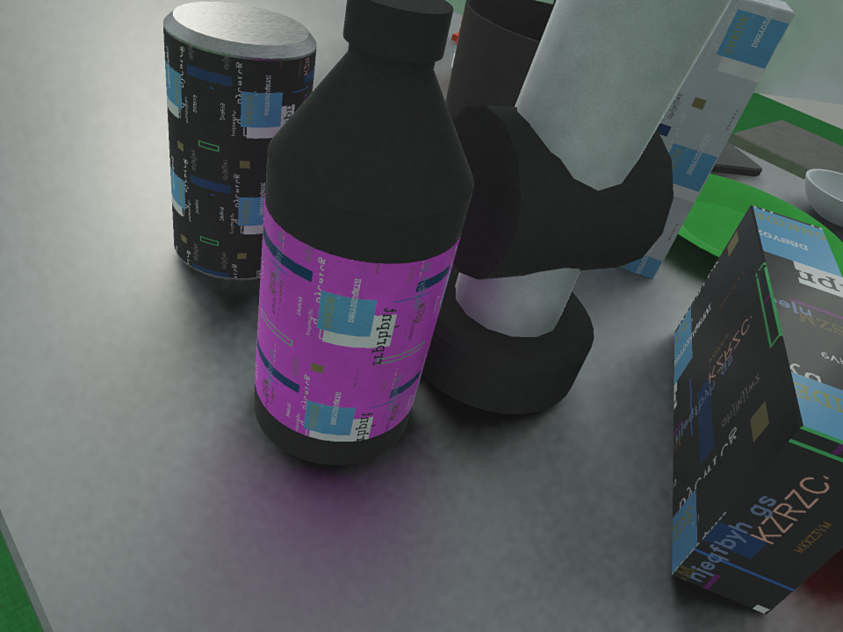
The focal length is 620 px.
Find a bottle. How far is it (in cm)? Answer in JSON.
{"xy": [359, 239], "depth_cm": 18.5}
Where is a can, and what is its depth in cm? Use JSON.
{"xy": [228, 125], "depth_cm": 27.2}
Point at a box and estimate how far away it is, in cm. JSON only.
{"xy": [760, 415], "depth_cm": 22.0}
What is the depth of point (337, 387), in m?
0.224
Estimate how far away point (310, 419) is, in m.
0.235
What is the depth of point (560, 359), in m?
0.279
